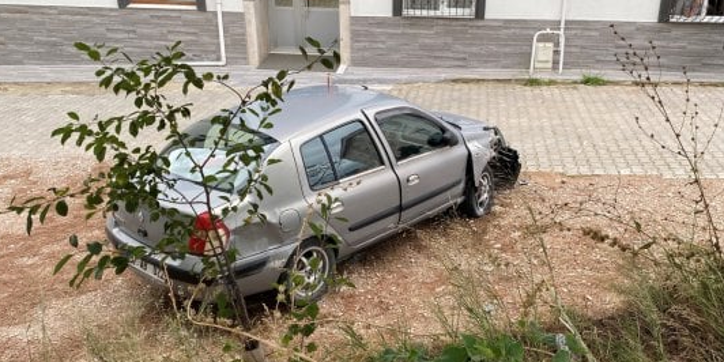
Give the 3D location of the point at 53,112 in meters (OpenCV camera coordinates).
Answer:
(-5.24, -1.17, 10.64)

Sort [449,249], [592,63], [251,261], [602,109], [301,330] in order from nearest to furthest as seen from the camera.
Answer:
[301,330]
[251,261]
[449,249]
[602,109]
[592,63]

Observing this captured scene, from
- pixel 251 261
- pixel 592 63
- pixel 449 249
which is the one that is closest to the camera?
pixel 251 261

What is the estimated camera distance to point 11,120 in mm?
10220

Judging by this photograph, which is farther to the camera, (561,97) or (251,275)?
(561,97)

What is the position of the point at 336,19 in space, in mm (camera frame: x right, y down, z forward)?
(-583, -3753, 14378)

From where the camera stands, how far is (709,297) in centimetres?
312

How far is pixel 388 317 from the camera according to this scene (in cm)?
459

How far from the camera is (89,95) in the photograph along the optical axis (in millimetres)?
11597

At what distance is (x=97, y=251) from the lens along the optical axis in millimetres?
2338

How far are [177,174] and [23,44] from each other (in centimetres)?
1103

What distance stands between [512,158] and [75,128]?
523cm

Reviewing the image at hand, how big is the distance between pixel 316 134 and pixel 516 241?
217cm

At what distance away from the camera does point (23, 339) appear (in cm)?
455

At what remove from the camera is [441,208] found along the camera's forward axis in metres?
5.73

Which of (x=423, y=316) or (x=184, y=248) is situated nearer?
(x=184, y=248)

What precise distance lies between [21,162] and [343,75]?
6153mm

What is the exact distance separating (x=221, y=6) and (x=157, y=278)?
9384 mm

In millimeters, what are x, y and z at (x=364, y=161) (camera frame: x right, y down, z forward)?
(18, -161, 5038)

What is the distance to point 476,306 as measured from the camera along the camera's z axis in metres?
3.08

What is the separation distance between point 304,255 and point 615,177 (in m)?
4.28

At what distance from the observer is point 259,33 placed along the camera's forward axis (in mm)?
13249

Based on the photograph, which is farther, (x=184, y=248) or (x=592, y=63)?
(x=592, y=63)
